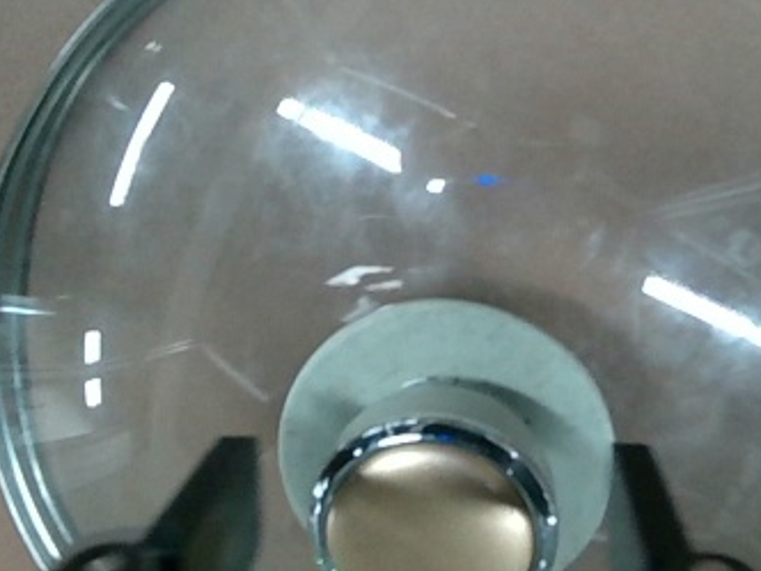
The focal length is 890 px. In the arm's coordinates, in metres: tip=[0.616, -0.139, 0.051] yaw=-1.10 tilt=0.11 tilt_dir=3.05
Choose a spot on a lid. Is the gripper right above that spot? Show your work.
Lid: at (482, 124)
Where the gripper would land: (432, 513)
Gap right in the image ≈ 0.008 m
Gap up in the image ≈ 0.066 m
Image right, in the arm's axes = (cos(yaw), sin(yaw)) = (cos(-1.10), sin(-1.10)) = (0.454, -0.891)
Image up, in the arm's axes = (-sin(yaw), cos(yaw)) = (0.891, 0.454)
Move = gap right * image right + gap up * image up = 0.008 * (0.454, -0.891) + 0.066 * (0.891, 0.454) = (0.062, 0.023) m
Goal = tip + move = (0.616, -0.139) + (0.062, 0.023) = (0.678, -0.116) m
Distance to move = sqrt(0.062^2 + 0.023^2) = 0.066 m
Lined up (within 0.02 m)? 0.066 >= 0.02, so no
